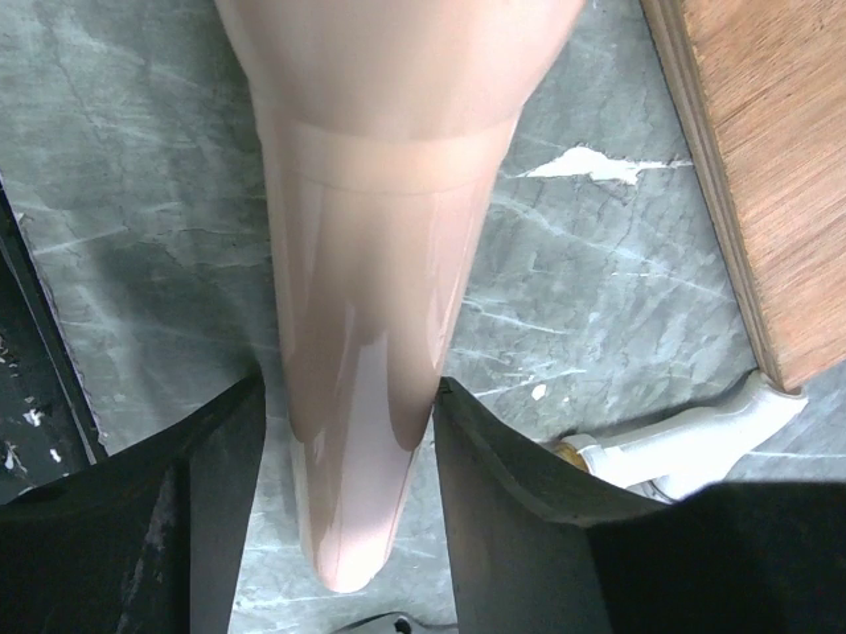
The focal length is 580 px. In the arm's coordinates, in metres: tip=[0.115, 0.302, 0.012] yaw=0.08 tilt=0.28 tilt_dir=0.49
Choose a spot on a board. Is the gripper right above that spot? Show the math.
Board: pixel (813, 173)
Going straight down, the gripper lands at: (343, 386)
Offset right in the image: about 0.112 m
Offset up in the image: about 0.049 m
Image right, in the arm's axes = (cos(yaw), sin(yaw)) = (cos(0.08), sin(0.08)) = (0.997, 0.080)
Image up, in the arm's axes = (-sin(yaw), cos(yaw)) = (-0.080, 0.997)
Move = offset right * image right + offset up * image up = 0.112 * (0.997, 0.080) + 0.049 * (-0.080, 0.997) = (0.108, 0.058) m
New position = tip + move = (0.115, 0.302) + (0.108, 0.058) = (0.223, 0.360) m
Distance to move = sqrt(0.108^2 + 0.058^2) = 0.123 m
Lined up (within 0.02 m)? 0.123 >= 0.02, so no
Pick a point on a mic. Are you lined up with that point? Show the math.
Mic: pixel (378, 264)
Going straight down, the gripper lands at: (343, 386)
Offset right in the image: about 0.003 m
Offset up in the image: about 0.054 m
Image right, in the arm's axes = (cos(yaw), sin(yaw)) = (cos(0.08), sin(0.08)) = (0.997, 0.080)
Image up, in the arm's axes = (-sin(yaw), cos(yaw)) = (-0.080, 0.997)
Move = offset right * image right + offset up * image up = 0.003 * (0.997, 0.080) + 0.054 * (-0.080, 0.997) = (-0.001, 0.054) m
New position = tip + move = (0.115, 0.302) + (-0.001, 0.054) = (0.114, 0.356) m
Distance to move = sqrt((-0.001)^2 + 0.054^2) = 0.054 m
Lined up (within 0.02 m)? 0.054 >= 0.02, so no
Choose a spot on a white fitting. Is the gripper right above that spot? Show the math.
White fitting: pixel (694, 435)
Going straight down, the gripper lands at: (343, 386)
Offset right in the image: about 0.133 m
Offset up in the image: about -0.066 m
Image right, in the arm's axes = (cos(yaw), sin(yaw)) = (cos(0.08), sin(0.08)) = (0.997, 0.080)
Image up, in the arm's axes = (-sin(yaw), cos(yaw)) = (-0.080, 0.997)
Move = offset right * image right + offset up * image up = 0.133 * (0.997, 0.080) + (-0.066) * (-0.080, 0.997) = (0.138, -0.055) m
New position = tip + move = (0.115, 0.302) + (0.138, -0.055) = (0.253, 0.247) m
Distance to move = sqrt(0.138^2 + (-0.055)^2) = 0.149 m
Lined up (within 0.02 m)? 0.149 >= 0.02, so no
